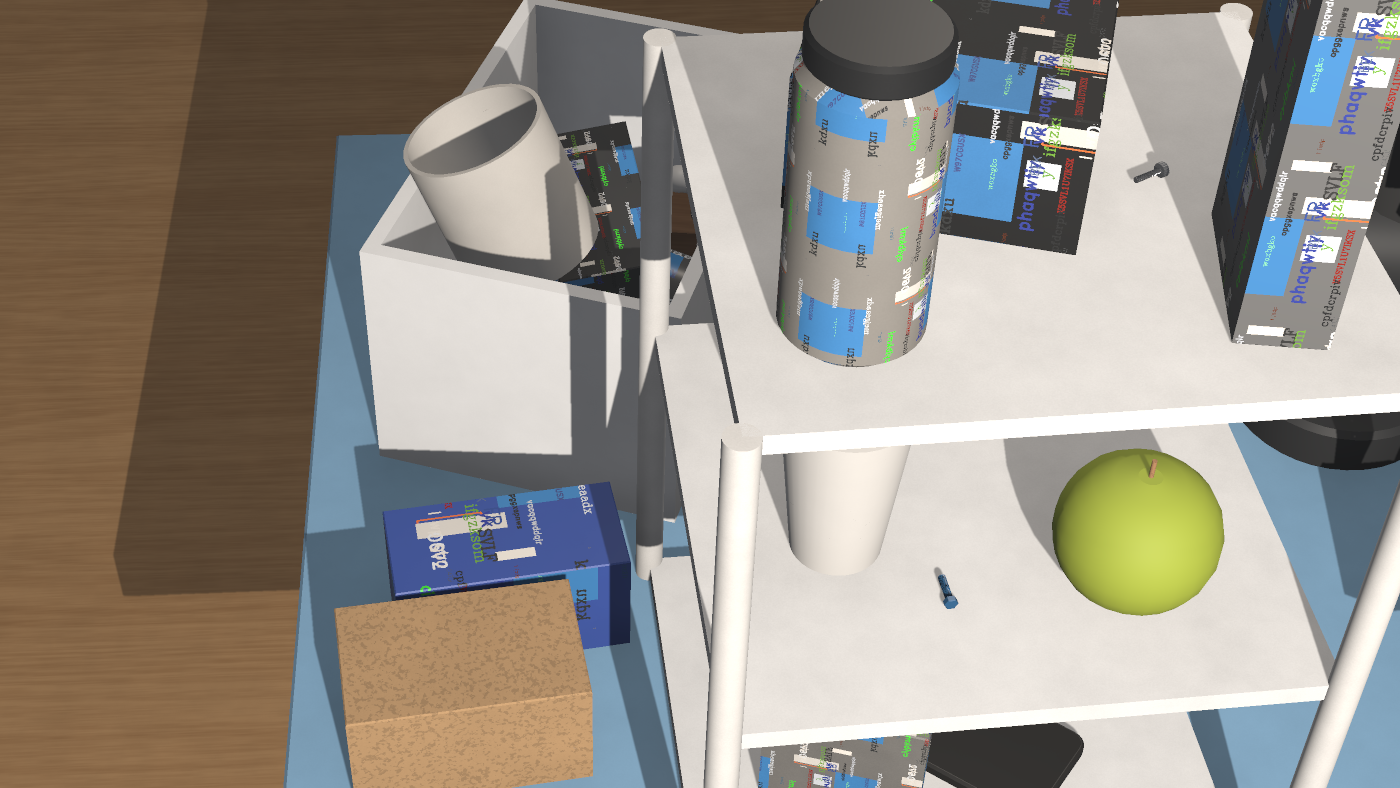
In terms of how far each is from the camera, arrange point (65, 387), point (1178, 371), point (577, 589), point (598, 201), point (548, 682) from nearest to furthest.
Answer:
1. point (1178, 371)
2. point (548, 682)
3. point (577, 589)
4. point (598, 201)
5. point (65, 387)

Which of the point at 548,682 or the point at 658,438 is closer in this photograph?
the point at 548,682

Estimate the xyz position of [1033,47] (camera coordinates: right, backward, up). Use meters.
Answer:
(0.145, -0.923, 0.151)

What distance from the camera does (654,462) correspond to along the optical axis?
4.054 ft

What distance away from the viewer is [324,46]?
3162mm

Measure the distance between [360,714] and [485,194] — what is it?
325mm

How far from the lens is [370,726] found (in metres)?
1.125

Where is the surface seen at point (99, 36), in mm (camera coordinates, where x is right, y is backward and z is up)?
(-897, -3163, 534)

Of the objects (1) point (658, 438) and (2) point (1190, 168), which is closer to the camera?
(2) point (1190, 168)

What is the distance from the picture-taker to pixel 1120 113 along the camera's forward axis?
1.012 meters

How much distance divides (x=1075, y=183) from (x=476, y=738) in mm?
465

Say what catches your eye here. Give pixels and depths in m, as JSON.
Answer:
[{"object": "jar", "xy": [866, 177], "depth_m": 0.799}]

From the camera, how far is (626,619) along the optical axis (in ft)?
4.103

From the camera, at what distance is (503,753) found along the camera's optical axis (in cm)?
116.3

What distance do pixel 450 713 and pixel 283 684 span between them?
1.183m

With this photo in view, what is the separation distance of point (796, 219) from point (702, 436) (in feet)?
0.972

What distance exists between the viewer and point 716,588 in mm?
893

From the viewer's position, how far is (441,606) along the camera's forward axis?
3.886 feet
